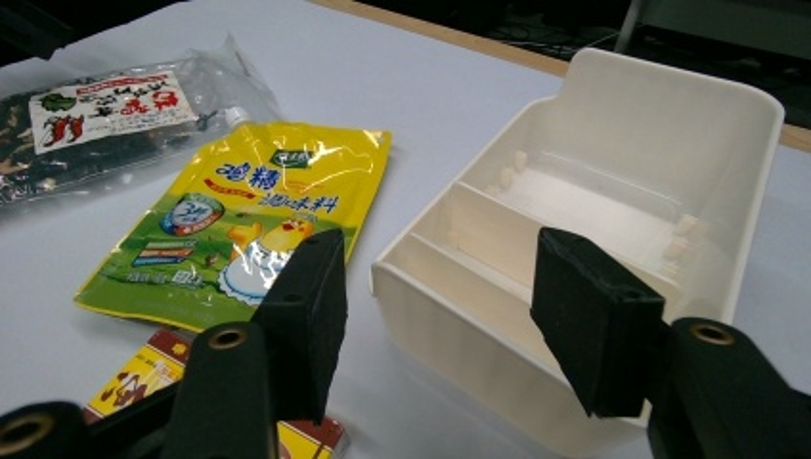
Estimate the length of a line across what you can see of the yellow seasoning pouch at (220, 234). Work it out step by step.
Real span ≈ 23.6 cm
Endpoints: (94, 309), (389, 136)
Apparent span = sqrt((389 - 94)^2 + (309 - 136)^2) = 342 px
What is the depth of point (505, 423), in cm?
21.5
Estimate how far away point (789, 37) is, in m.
1.306
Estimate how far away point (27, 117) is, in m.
0.359
